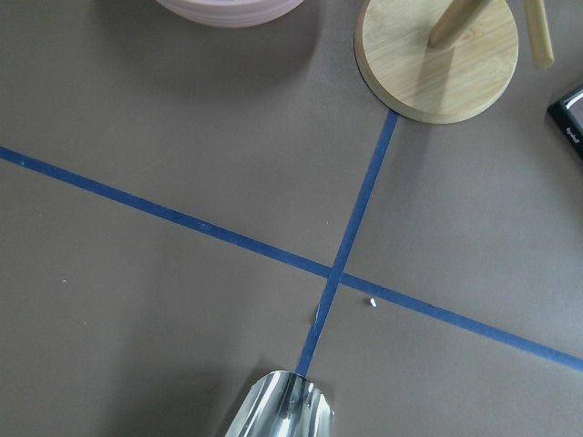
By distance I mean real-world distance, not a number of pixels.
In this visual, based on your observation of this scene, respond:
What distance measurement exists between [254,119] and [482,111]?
206mm

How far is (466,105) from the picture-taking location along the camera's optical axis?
1.225 ft

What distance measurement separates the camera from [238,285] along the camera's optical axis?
1.181ft

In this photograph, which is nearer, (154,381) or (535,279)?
(154,381)

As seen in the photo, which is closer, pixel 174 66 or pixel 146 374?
pixel 146 374

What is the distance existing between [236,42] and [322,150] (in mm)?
126

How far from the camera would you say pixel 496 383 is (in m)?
0.362

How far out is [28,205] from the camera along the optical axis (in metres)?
0.359

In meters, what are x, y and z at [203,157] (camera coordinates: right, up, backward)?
(-0.078, 0.052, -0.369)

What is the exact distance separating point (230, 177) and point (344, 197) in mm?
101

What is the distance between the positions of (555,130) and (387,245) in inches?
7.50

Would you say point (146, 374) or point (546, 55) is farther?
point (146, 374)

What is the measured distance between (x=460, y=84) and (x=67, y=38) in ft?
1.154

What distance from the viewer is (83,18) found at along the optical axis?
377 mm

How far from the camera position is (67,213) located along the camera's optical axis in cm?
35.9

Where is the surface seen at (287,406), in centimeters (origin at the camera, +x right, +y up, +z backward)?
(-0.4, -15.2, -33.8)

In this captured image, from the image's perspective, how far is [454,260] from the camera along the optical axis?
0.371 metres

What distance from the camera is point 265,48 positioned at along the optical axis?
0.382 m

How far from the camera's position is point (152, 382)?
0.349 m

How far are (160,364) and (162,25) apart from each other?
0.298m

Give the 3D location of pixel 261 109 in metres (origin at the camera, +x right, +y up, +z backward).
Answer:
(-0.027, 0.096, -0.376)
